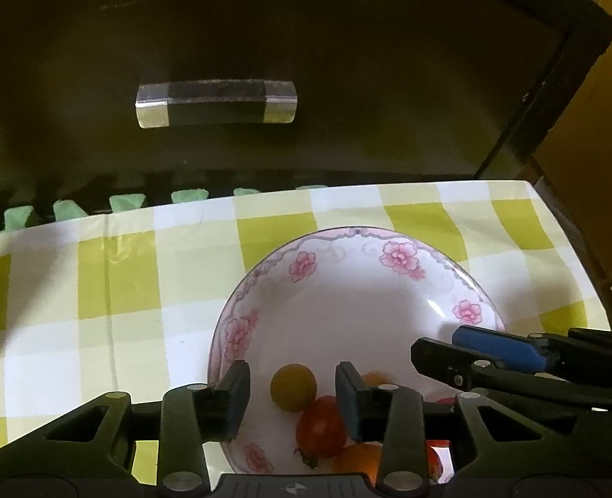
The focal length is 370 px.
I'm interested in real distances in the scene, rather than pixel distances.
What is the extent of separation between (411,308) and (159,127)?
7.50 inches

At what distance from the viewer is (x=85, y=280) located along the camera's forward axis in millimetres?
210

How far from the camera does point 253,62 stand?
7.52 inches

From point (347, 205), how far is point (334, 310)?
87mm

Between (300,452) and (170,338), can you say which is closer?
(300,452)

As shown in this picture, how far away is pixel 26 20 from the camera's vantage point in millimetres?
125

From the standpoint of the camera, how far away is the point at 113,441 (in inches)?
2.61

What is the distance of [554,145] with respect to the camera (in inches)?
27.45

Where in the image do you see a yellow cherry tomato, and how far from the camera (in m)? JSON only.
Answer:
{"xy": [293, 387], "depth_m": 0.179}

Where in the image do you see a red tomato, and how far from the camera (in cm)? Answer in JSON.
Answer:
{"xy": [322, 428], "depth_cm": 16.8}

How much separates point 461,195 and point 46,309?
32.8 centimetres

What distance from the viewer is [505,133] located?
269mm

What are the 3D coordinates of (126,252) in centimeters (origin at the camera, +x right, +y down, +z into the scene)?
(-11.7, 0.0, 22.6)

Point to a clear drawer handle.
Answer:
(215, 103)

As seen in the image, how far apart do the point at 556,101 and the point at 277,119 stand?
0.746 feet

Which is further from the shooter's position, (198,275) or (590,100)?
(590,100)

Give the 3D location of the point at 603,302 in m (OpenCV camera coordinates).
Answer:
(0.594, 0.088, 0.568)

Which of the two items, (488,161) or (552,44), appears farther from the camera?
(488,161)

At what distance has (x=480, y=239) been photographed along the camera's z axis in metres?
0.282

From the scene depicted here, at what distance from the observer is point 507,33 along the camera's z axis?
18.8 centimetres
